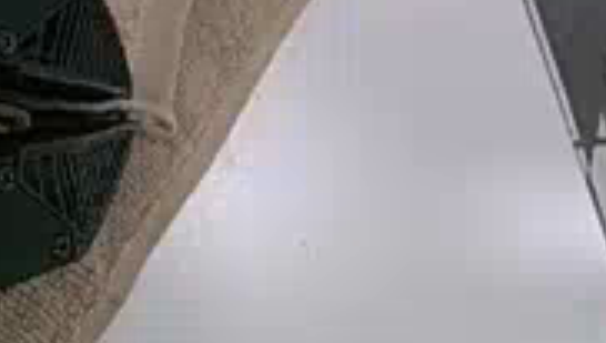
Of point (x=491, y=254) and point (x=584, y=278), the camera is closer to point (x=491, y=254).
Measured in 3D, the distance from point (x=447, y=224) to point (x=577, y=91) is 3.576 meters.
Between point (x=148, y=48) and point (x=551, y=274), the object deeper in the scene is point (x=551, y=274).
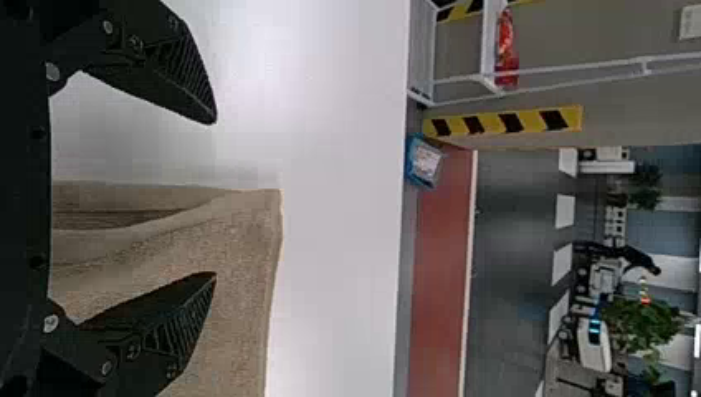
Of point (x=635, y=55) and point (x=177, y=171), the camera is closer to point (x=177, y=171).
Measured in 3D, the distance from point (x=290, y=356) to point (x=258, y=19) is 0.263 meters.
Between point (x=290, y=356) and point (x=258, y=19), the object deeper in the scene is point (x=290, y=356).
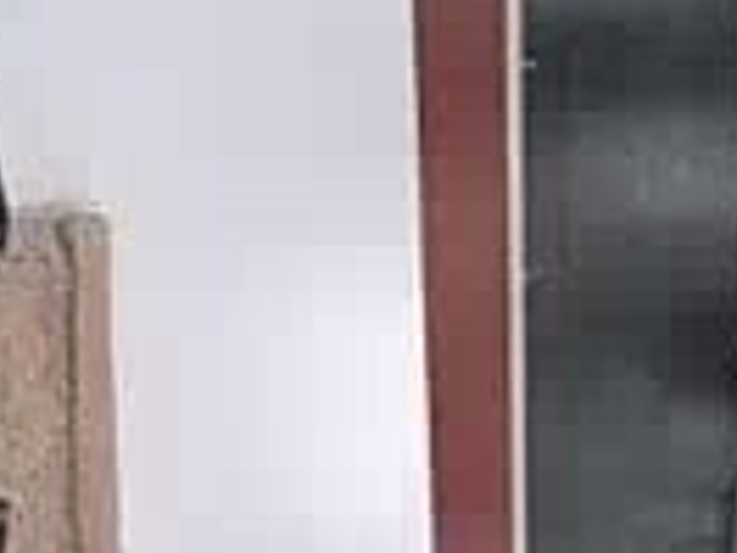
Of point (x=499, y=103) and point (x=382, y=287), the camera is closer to point (x=382, y=287).
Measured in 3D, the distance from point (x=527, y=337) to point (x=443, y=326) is 0.585 meters.
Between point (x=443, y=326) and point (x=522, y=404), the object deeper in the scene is point (x=522, y=404).
